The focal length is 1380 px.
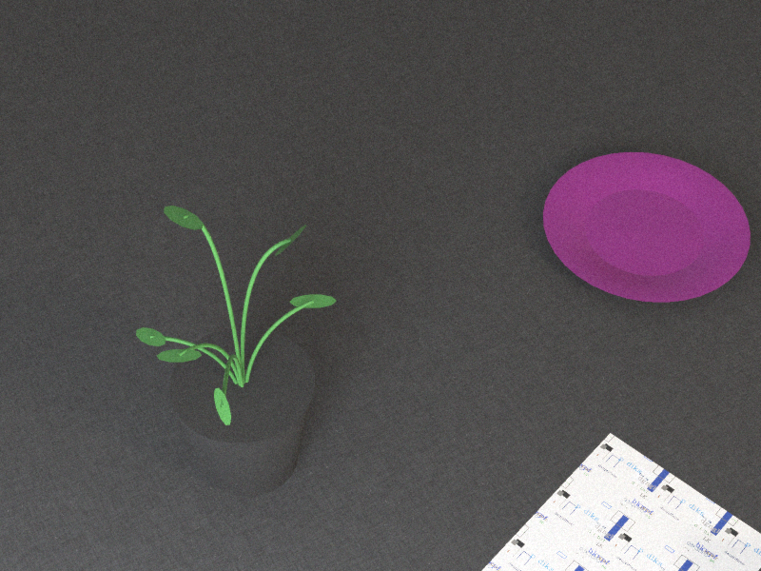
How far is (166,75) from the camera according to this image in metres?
1.887

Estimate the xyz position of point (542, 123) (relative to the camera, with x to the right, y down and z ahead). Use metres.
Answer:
(0.216, -0.216, 1.831)

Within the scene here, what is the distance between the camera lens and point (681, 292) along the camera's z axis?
5.311 ft

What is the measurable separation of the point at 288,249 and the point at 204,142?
22.3 cm

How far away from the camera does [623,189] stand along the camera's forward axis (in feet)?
5.724

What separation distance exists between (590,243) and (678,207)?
5.20 inches

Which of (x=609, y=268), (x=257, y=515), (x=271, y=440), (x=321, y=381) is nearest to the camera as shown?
(x=271, y=440)

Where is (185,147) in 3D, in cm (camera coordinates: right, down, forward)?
(-25.5, -18.1, 179.5)

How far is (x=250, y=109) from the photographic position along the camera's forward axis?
6.046ft

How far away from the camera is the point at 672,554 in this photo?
140.8 cm

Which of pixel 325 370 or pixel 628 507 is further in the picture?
pixel 325 370

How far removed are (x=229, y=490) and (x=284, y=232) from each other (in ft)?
1.247

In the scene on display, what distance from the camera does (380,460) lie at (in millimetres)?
1480

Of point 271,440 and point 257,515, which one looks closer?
point 271,440

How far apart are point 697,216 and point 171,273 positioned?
2.143 ft

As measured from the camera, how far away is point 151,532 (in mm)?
1420

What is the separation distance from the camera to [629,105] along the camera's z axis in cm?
185.6
